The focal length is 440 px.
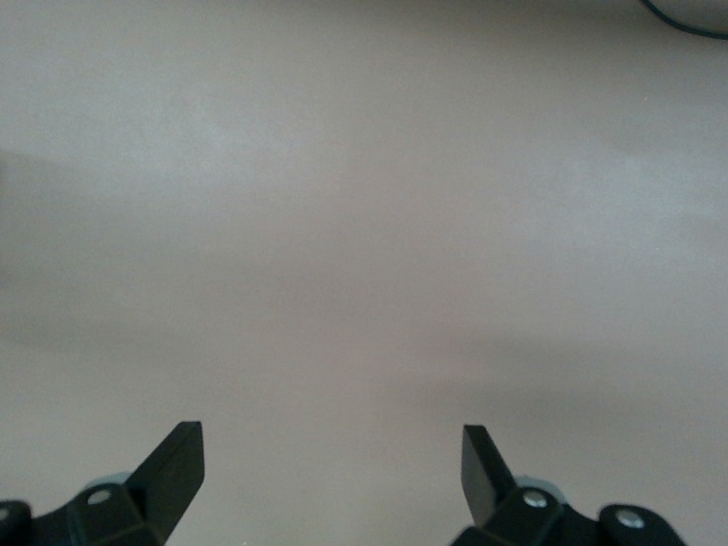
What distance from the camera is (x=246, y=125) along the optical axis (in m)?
0.559

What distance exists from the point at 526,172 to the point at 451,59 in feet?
0.562

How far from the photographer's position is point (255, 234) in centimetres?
57.5

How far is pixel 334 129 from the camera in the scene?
56.0cm

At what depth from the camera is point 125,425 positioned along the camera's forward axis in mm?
605

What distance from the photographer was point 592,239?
0.576 metres

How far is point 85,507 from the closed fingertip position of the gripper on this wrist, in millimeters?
83

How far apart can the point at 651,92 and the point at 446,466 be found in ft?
1.845

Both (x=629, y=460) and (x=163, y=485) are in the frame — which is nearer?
(x=163, y=485)

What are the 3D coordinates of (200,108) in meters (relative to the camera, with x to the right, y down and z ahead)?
(-0.211, -0.212, 0.557)

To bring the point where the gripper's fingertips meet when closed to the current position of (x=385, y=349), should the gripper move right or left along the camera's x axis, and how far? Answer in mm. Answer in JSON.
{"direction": "right", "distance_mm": 35}

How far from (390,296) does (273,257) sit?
162mm

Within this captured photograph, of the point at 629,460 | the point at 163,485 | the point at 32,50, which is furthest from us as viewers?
the point at 629,460

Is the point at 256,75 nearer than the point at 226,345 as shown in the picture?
Yes

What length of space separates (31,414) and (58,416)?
0.037 m

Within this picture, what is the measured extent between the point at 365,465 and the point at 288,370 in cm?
17.3

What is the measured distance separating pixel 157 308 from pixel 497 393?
473mm

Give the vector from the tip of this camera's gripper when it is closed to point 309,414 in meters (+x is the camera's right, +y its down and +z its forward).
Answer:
(-0.067, 0.132, 0.440)

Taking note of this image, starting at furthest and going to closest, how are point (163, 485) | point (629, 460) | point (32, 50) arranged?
point (629, 460)
point (32, 50)
point (163, 485)

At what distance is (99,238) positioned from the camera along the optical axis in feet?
1.889

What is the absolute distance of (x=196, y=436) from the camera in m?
0.146

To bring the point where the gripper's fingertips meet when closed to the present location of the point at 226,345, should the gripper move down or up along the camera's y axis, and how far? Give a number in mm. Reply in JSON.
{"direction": "down", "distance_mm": 35}

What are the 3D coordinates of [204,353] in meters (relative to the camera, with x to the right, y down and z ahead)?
(-0.220, 0.106, 0.593)

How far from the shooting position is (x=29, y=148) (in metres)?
0.563

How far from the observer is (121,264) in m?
0.580

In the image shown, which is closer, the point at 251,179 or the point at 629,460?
the point at 251,179

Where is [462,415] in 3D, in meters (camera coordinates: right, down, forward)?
(0.131, 0.194, 0.603)
